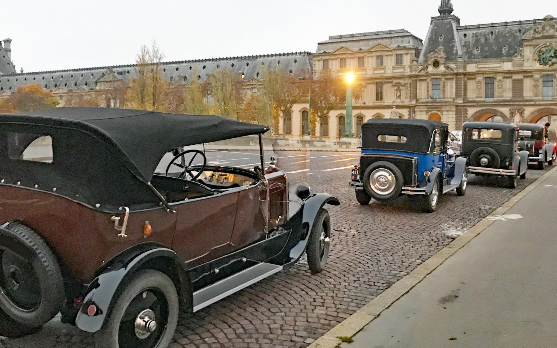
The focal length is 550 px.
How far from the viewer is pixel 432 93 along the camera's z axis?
2907 inches

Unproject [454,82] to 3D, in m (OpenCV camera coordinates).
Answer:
(23.30, -12.09, 72.37)

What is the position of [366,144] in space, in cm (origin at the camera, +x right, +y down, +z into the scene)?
(201, -68, 1251)

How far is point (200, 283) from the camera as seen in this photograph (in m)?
4.92

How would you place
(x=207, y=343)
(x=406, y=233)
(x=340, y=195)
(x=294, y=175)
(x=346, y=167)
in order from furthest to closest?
(x=346, y=167), (x=340, y=195), (x=406, y=233), (x=294, y=175), (x=207, y=343)

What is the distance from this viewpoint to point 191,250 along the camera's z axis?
15.9ft

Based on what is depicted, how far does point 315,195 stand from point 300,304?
1717 millimetres

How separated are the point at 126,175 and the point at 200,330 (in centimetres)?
163

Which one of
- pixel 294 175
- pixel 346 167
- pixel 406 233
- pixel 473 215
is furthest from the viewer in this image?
pixel 346 167

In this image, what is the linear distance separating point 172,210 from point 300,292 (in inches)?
83.4

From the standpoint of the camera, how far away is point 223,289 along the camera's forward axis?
497 cm

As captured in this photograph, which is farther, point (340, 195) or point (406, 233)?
point (340, 195)

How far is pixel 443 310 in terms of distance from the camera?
5.37 meters

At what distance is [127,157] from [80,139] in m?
0.40

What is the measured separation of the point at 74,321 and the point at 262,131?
2.67 meters

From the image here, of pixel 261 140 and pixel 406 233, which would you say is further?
pixel 406 233

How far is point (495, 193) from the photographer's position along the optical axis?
1546 cm

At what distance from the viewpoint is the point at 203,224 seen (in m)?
4.93

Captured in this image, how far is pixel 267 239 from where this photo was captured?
19.7ft

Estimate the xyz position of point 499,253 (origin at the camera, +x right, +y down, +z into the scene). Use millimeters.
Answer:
(3206, 1143, 7918)

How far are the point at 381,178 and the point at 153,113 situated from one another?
8053 mm

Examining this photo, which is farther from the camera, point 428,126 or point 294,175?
point 428,126

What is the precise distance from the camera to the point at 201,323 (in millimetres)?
5068
